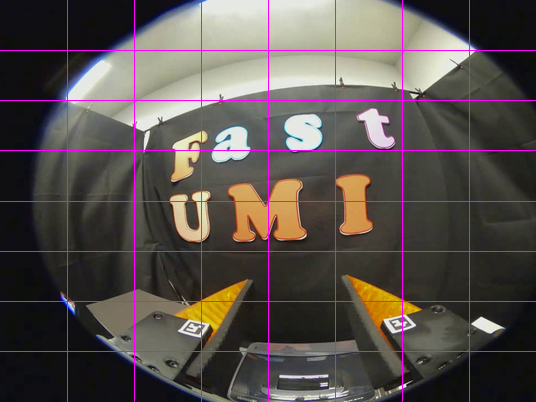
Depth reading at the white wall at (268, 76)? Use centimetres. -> Looks like 113.2 cm.
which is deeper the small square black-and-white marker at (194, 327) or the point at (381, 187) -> It would be the point at (381, 187).
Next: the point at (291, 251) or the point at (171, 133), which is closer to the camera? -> The point at (291, 251), by the look of it.
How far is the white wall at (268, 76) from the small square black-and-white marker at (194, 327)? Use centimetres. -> Looks like 161.9 cm.
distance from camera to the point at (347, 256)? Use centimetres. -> Roughly 76.4 cm.
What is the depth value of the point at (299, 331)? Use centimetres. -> Estimated at 77.3 cm.
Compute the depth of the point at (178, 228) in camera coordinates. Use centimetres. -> Somewhere near 107.7 cm.
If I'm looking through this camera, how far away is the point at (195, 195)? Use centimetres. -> Maybe 104.4 cm.
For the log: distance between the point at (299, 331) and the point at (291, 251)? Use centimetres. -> Looks like 58.0 cm.
